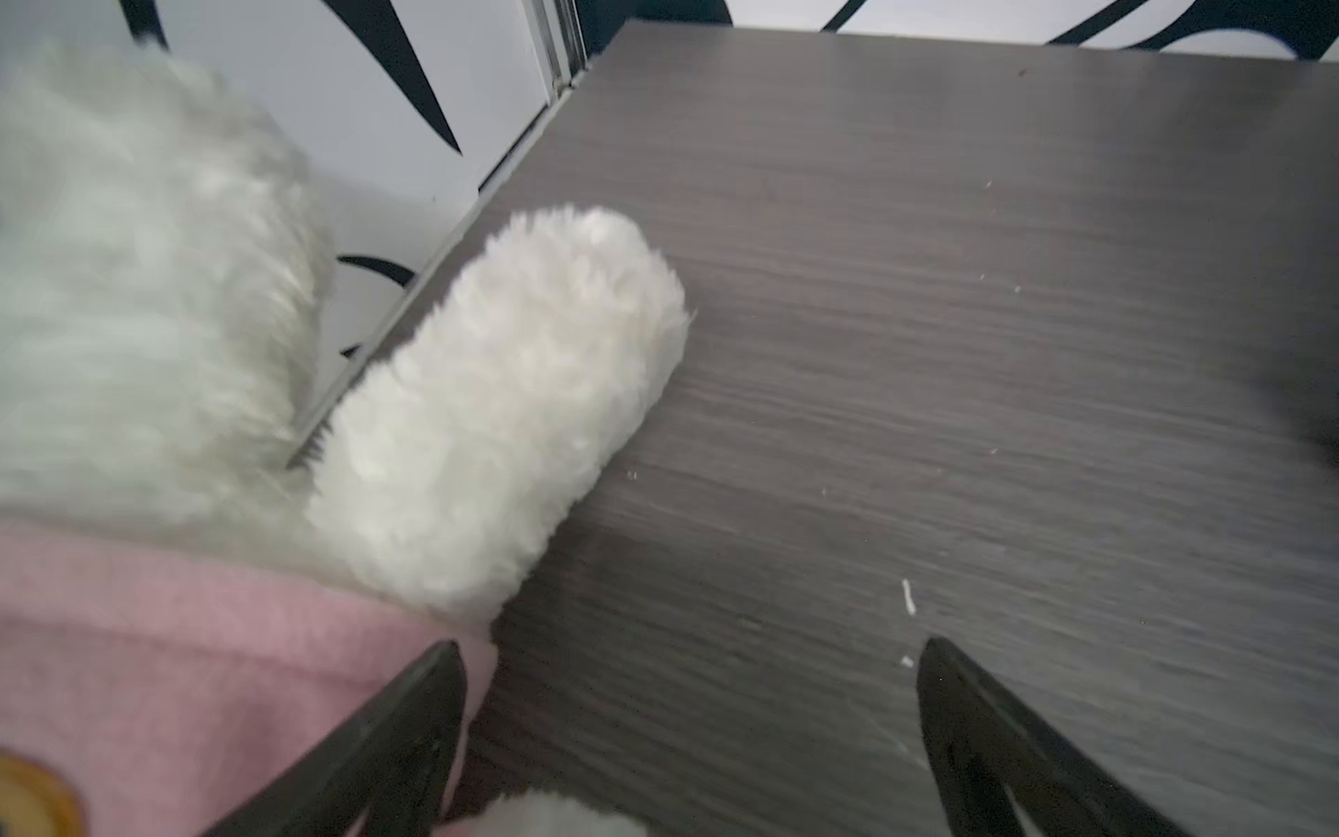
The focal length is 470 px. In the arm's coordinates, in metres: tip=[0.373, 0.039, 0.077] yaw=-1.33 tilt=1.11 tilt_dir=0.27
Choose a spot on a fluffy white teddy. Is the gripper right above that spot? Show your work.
Fluffy white teddy: pixel (500, 405)
Going straight down, the gripper lands at: (694, 699)
Gap right in the image: about -0.041 m
Gap up in the image: about 0.047 m
Image right, in the arm's axes = (cos(yaw), sin(yaw)) = (cos(-1.33), sin(-1.33)) = (0.238, -0.971)
Image up, in the arm's axes = (-sin(yaw), cos(yaw)) = (0.971, 0.238)
Move = gap right * image right + gap up * image up = -0.041 * (0.238, -0.971) + 0.047 * (0.971, 0.238) = (0.036, 0.051) m
Target = tip + move = (0.373, 0.039) + (0.036, 0.051) = (0.409, 0.090) m
Length of the move = sqrt(0.036^2 + 0.051^2) = 0.062 m
Lined up (within 0.02 m)? 0.062 >= 0.02, so no
